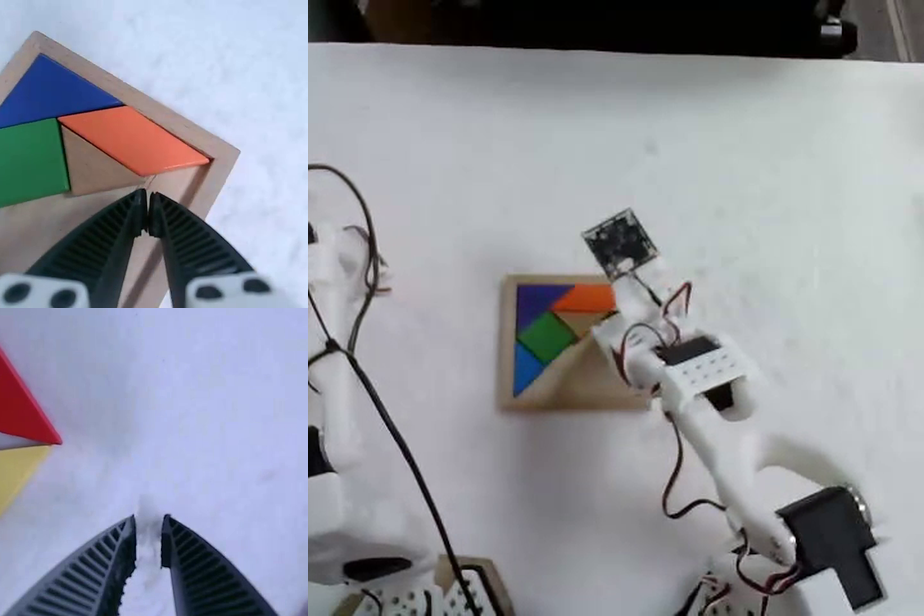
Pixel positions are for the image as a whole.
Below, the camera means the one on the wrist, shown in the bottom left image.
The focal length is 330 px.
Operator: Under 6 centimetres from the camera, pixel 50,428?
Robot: No.
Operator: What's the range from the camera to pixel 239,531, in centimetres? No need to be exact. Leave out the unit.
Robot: 17
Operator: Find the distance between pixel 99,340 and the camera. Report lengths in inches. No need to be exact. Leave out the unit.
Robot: 6
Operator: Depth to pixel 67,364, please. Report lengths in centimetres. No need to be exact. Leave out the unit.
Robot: 15
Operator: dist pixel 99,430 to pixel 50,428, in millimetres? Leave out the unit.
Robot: 21
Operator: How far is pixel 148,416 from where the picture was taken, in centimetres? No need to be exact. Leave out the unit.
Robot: 15
